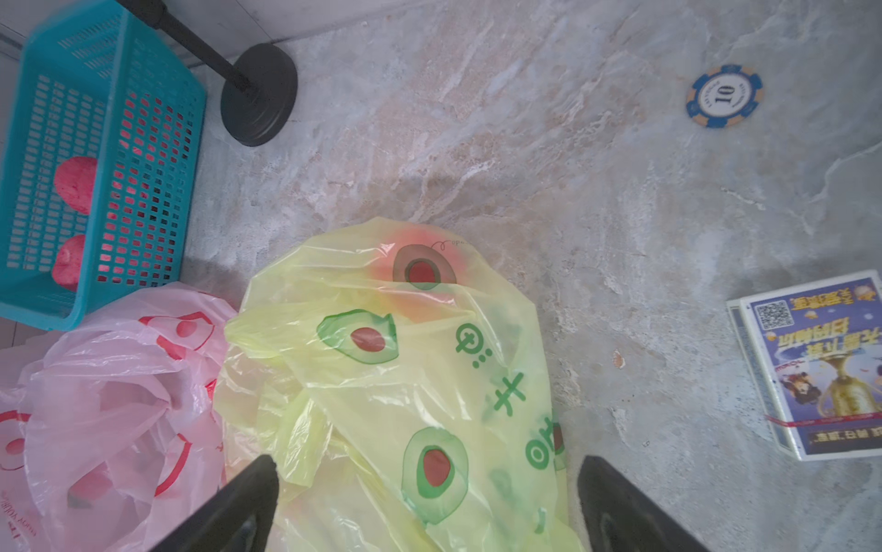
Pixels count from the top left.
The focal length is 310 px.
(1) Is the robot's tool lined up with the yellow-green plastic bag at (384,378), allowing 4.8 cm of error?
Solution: Yes
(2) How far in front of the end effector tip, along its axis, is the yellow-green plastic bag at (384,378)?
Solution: 6.8 cm
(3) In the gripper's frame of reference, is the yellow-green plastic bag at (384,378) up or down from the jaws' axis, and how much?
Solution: Down by 2.7 cm
